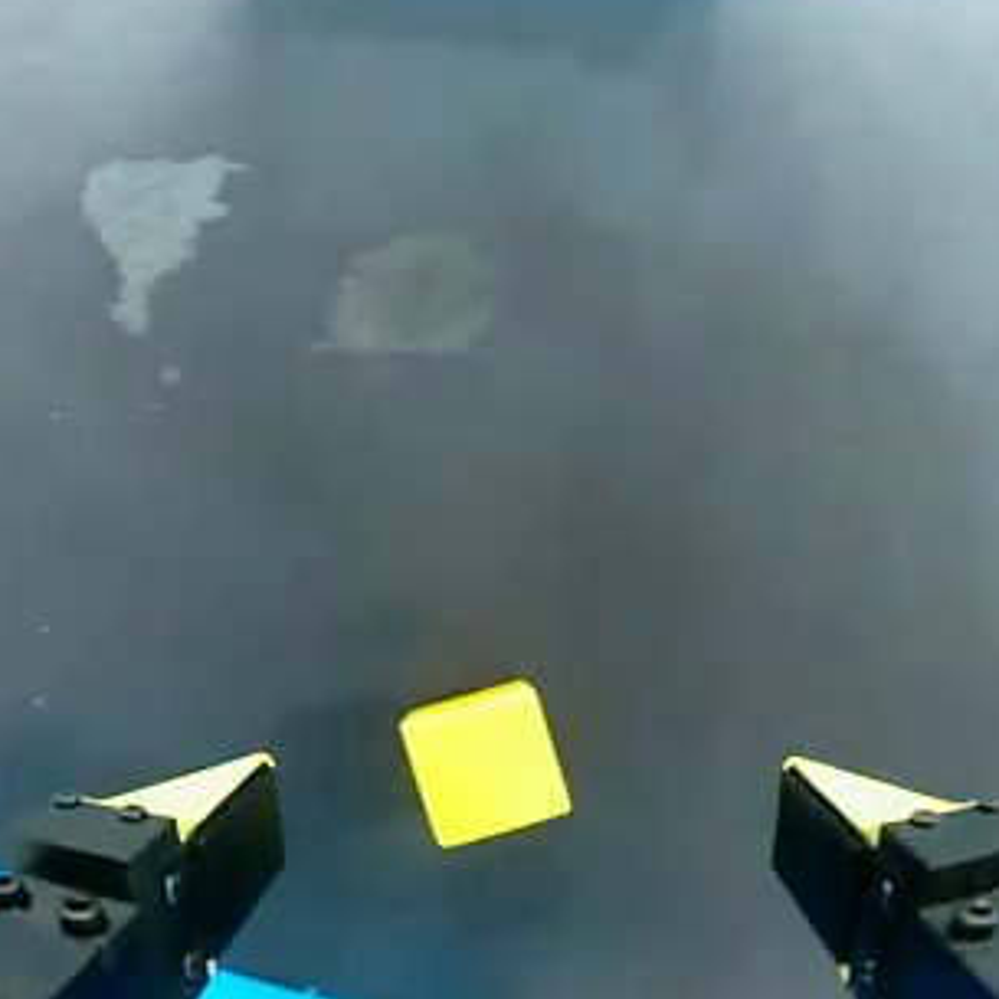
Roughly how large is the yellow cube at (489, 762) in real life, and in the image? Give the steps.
Physical size ≈ 3.1 cm
Edges: (413, 786), (551, 743)
Apparent size = √((551 - 413)² + (786 - 743)²) = 145 px
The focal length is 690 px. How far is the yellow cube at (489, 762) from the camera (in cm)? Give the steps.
Depth = focal length × physical size / apparent size = 690 × 3.1 / 145 = 14.8 cm
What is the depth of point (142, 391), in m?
0.18
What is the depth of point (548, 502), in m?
0.18
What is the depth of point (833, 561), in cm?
18.8
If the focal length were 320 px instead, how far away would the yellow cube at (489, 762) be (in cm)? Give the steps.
Depth = focal length × physical size / apparent size = 320 × 3.1 / 145 = 6.8 cm
